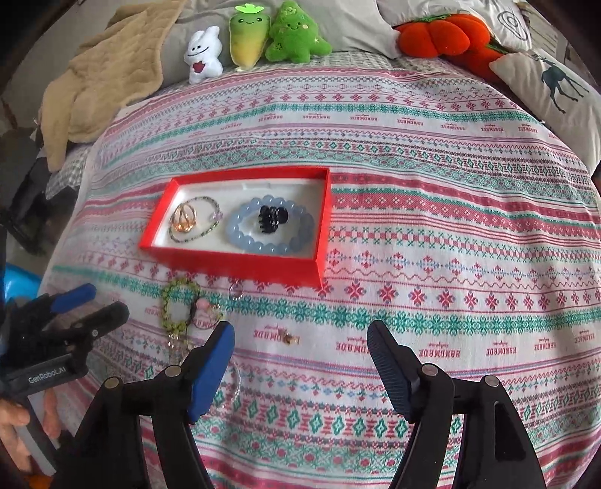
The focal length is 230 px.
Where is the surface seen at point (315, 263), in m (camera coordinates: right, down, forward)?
(0.010, -0.001, 0.159)

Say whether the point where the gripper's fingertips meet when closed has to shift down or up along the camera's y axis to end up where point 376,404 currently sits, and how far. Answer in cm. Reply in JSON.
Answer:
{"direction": "down", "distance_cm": 7.6}

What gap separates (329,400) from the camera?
16.2cm

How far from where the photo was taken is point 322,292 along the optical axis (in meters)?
0.205

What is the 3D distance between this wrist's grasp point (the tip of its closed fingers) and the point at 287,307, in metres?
0.073

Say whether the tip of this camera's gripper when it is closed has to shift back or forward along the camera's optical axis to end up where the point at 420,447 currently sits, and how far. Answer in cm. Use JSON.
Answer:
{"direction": "back", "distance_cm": 8.9}

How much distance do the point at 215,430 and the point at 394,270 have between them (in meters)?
0.221

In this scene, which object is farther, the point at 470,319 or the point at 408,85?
the point at 408,85

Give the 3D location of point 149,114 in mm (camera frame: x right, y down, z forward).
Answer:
(-364, -361, 378)

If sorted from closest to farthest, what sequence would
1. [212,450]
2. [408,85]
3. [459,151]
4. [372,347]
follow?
1. [372,347]
2. [212,450]
3. [459,151]
4. [408,85]

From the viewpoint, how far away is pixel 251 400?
0.559 ft

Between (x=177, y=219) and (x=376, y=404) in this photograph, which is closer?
(x=376, y=404)

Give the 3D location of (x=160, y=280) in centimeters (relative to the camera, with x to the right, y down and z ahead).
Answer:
(-16.3, 1.8, 23.4)

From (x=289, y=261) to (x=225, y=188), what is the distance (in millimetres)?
121

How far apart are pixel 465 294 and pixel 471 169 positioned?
0.603 ft

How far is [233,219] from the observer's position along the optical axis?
20.3 centimetres

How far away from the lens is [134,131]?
15.38 inches

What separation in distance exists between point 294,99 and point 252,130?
3.58 inches

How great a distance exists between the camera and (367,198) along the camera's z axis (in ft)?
0.760

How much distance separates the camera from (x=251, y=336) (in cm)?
19.6

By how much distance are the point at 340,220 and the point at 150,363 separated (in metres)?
0.255

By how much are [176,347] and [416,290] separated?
0.777 ft

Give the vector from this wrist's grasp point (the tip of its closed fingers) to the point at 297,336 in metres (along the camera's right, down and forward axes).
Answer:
(-0.004, 0.024, 0.060)

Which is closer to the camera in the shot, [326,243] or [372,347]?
[372,347]

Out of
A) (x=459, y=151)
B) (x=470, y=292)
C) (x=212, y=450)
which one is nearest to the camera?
(x=212, y=450)

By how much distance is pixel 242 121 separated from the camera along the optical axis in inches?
12.71

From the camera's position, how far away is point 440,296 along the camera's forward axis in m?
0.181
